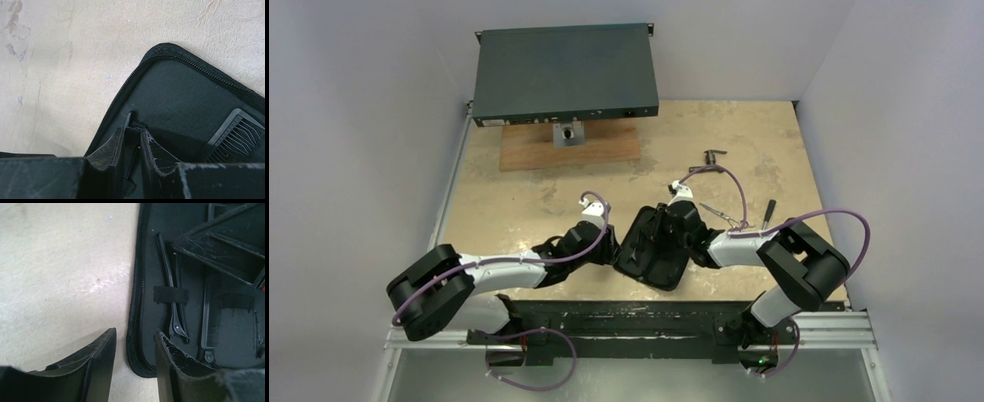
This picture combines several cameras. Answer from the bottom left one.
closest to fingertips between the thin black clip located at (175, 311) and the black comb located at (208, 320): the thin black clip
